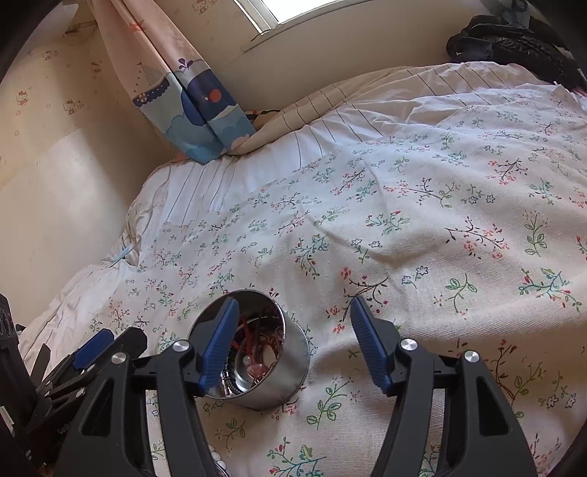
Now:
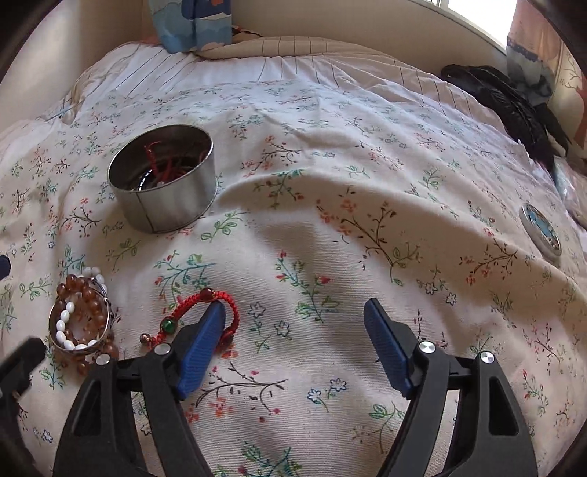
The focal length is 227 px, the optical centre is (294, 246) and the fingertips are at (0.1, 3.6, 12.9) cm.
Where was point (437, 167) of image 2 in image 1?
[535, 209]
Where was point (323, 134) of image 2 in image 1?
[402, 243]
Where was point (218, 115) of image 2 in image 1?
[277, 243]
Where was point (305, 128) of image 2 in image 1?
[379, 239]
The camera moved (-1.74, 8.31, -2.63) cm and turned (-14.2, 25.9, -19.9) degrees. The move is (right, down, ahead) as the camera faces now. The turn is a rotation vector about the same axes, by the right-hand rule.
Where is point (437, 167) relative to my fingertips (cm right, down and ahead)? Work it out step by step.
Match in image 1: (535, 209)
Lens distortion: too large to triangulate
Estimated depth ≈ 20.4 cm
Right of the camera ≈ 16.0 cm
Down from the camera ≈ -8.8 cm
From the fingertips = (right, down, depth) - fingertips = (16.0, -8.8, 20.4) - (0.1, 3.6, 12.9) = (15.9, -12.4, 7.5) cm
Between the fingers? no
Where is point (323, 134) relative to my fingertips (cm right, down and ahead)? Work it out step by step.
Match in image 1: (402, 243)
Lens distortion: too large to triangulate
Estimated depth ≈ 20.9 cm
Right of the camera ≈ 2.9 cm
Down from the camera ≈ -11.4 cm
From the fingertips = (right, down, depth) - fingertips = (2.9, -11.4, 20.9) - (0.1, 3.6, 12.9) = (2.8, -15.0, 8.0) cm
Between the fingers? no
